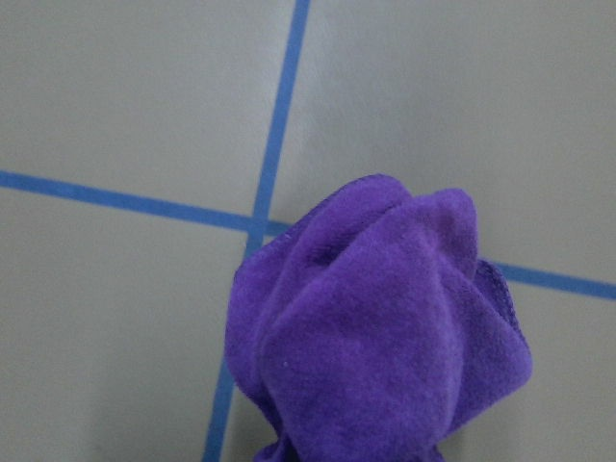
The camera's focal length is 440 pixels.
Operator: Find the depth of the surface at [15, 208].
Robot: around 26.2 centimetres
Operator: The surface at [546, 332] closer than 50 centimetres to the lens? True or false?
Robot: true
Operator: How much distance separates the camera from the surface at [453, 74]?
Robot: around 28.3 centimetres
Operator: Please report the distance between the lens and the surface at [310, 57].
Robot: around 28.1 centimetres
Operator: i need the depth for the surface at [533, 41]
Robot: around 28.9 centimetres
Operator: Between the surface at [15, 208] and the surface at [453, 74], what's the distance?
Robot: around 28.0 centimetres
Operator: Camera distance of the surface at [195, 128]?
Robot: around 27.2 centimetres
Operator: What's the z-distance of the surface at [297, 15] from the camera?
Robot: around 28.6 centimetres
